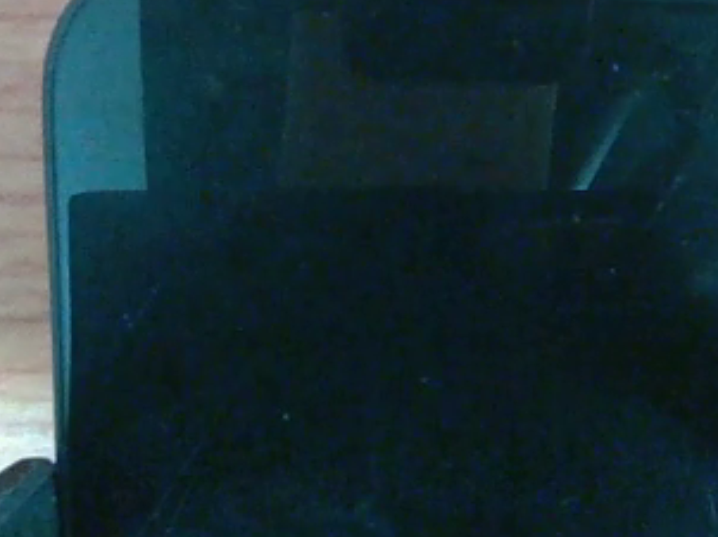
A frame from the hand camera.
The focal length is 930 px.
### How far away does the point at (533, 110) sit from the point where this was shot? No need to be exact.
About 8 cm from the camera.

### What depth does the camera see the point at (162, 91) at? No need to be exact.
It's roughly 8 cm from the lens.

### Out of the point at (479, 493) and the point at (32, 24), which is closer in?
The point at (479, 493) is closer to the camera.

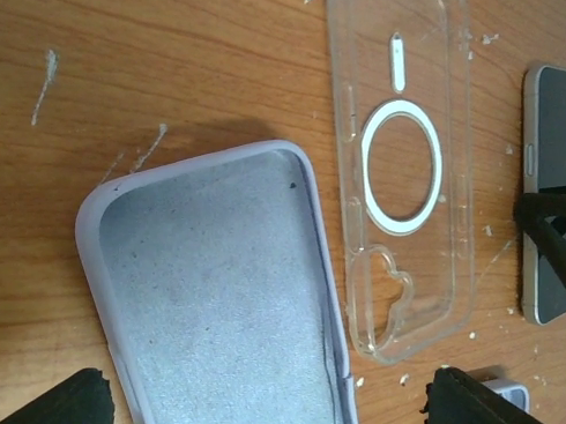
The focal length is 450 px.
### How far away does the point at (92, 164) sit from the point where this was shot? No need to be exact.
About 12 cm from the camera.

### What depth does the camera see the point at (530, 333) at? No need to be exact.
It's roughly 28 cm from the lens.

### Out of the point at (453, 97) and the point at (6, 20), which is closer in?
The point at (6, 20) is closer to the camera.

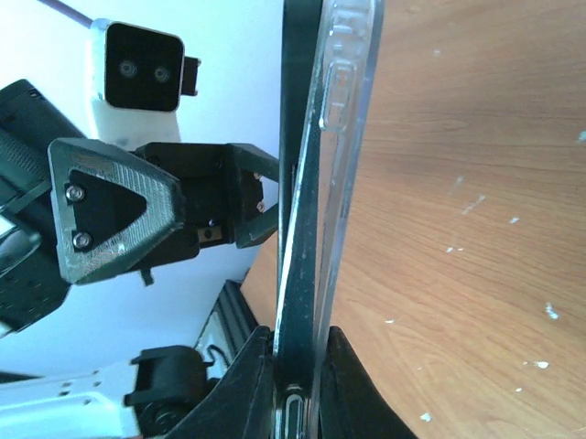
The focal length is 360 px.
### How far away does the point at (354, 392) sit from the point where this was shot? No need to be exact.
About 6 cm from the camera.

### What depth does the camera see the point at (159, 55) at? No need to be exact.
It's roughly 19 cm from the lens.

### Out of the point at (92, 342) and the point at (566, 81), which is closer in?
The point at (566, 81) is closer to the camera.

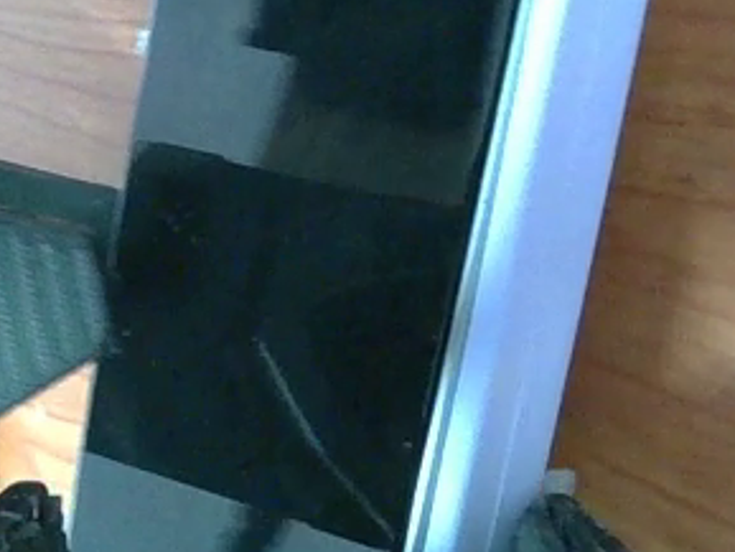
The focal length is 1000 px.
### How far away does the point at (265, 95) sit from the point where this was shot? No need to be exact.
About 11 cm from the camera.

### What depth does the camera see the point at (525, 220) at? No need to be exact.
It's roughly 9 cm from the lens.

